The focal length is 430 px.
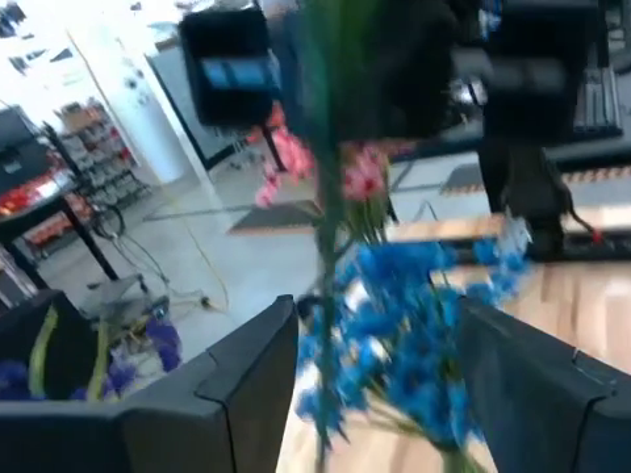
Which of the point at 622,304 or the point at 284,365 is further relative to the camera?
the point at 622,304

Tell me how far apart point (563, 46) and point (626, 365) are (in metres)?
0.478

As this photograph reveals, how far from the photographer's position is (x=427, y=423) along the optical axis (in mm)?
251

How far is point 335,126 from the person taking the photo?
137 mm

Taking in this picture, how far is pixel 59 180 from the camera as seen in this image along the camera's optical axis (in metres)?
2.987

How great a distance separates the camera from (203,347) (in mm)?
2459

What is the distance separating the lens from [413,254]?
0.934ft

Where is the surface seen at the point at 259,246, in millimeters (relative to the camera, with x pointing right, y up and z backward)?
(-435, -78, -3396)

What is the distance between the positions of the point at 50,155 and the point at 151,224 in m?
1.912

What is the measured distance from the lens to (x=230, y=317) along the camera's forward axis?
8.632 ft

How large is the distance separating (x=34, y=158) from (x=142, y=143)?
276.3 cm

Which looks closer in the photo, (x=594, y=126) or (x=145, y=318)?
(x=594, y=126)

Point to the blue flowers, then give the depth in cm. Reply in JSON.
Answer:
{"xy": [421, 315], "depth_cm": 26.9}

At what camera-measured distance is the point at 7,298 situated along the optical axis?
259.5 cm

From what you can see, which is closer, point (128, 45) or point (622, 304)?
point (622, 304)

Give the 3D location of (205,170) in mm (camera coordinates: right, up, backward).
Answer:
(-1490, 906, -5921)

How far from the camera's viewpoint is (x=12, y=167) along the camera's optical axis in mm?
2823

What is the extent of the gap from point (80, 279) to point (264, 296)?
2099 mm
